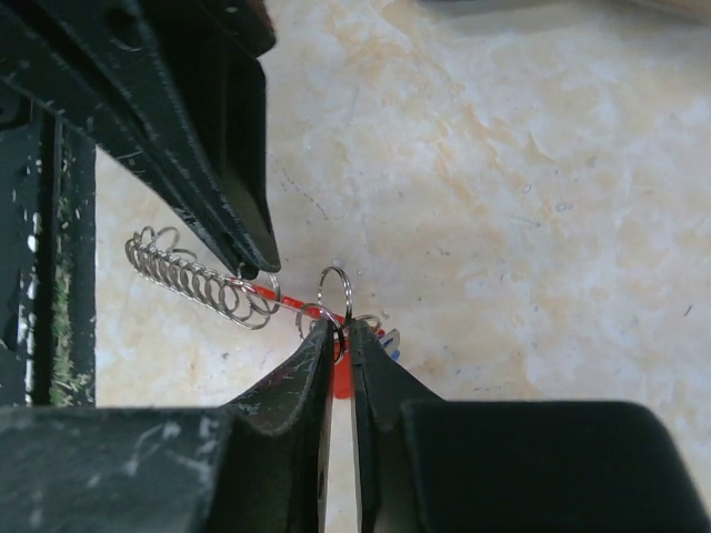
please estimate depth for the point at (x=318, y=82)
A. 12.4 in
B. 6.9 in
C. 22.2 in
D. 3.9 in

A

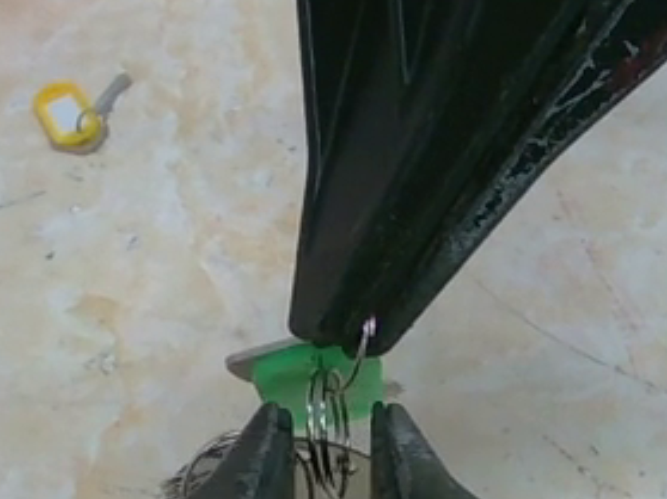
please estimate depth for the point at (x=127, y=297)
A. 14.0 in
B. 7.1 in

A

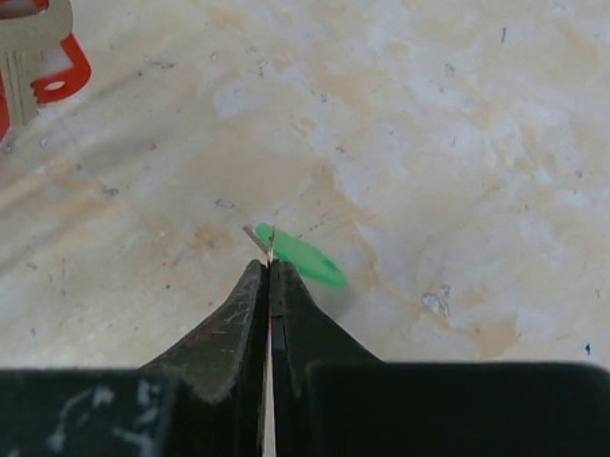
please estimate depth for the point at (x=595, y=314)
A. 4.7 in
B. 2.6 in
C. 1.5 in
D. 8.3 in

D

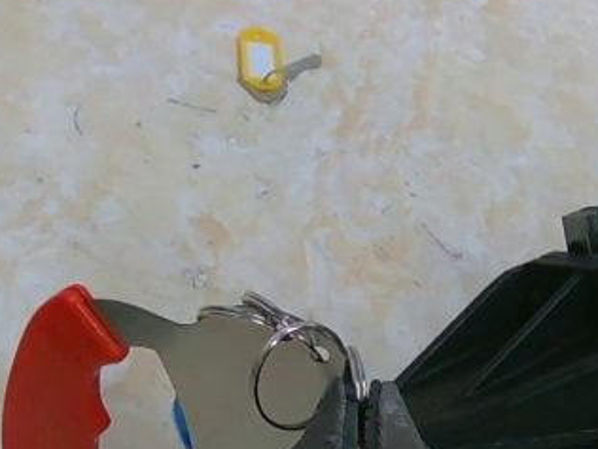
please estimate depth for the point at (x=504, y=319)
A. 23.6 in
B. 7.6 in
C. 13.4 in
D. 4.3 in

B

